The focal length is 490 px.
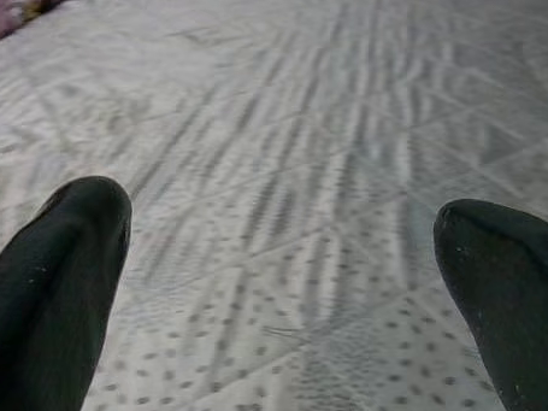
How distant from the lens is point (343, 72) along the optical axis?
729 mm

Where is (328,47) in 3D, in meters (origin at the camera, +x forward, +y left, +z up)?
(0.801, -0.088, 0.262)

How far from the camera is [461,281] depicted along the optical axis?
9.5 centimetres

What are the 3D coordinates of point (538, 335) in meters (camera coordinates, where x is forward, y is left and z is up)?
(0.072, -0.038, -0.018)

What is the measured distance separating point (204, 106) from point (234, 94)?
51 millimetres

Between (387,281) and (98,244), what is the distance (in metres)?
0.367

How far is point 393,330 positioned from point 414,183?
0.629 ft

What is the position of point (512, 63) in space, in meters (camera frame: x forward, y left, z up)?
(0.741, -0.360, 0.215)

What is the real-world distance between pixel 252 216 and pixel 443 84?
37.8cm

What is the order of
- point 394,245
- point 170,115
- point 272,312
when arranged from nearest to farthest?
point 272,312
point 394,245
point 170,115

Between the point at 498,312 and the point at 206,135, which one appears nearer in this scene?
the point at 498,312

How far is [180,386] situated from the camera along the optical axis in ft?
1.146

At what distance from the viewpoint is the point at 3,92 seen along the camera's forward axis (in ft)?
2.371

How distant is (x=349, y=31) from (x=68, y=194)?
83.7 centimetres

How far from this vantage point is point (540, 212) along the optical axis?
48.7cm

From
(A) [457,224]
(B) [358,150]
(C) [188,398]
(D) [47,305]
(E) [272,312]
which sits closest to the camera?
(D) [47,305]

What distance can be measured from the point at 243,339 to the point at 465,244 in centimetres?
30.6

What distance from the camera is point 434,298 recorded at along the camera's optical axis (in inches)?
16.04

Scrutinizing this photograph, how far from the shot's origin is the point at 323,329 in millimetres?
385

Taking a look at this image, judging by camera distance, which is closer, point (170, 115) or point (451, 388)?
point (451, 388)

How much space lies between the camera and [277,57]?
77.7cm

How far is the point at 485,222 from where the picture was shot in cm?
8.7

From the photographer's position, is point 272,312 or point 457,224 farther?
point 272,312
